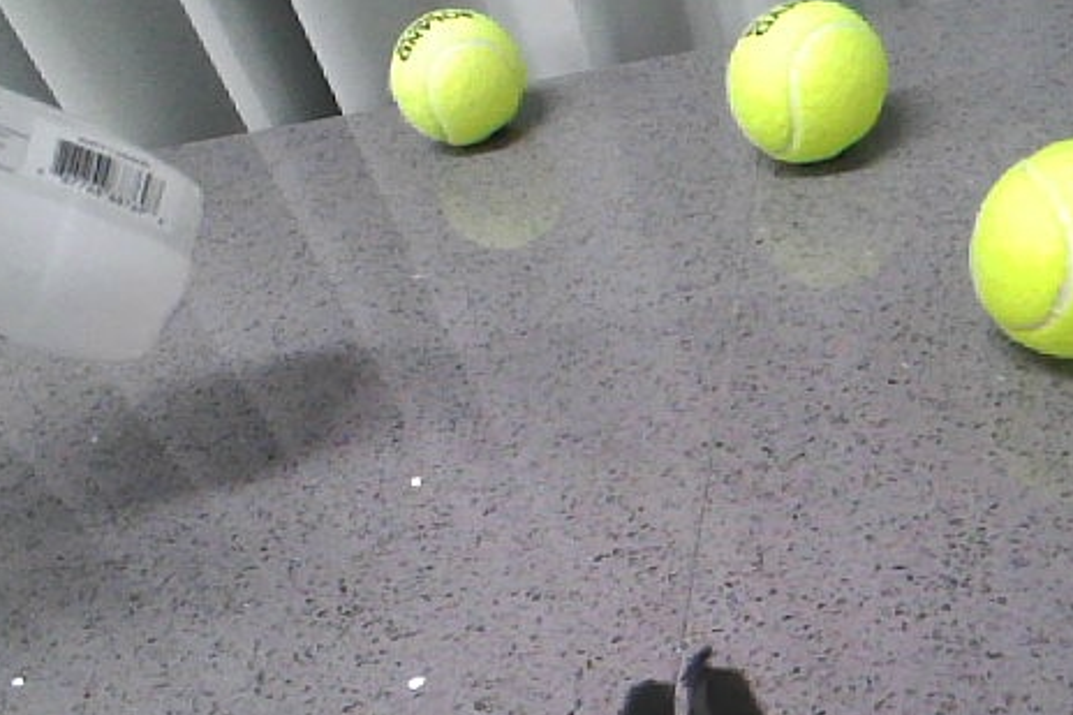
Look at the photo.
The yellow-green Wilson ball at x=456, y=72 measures 0.068 m across.
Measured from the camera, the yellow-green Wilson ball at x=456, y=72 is 0.562 m away.
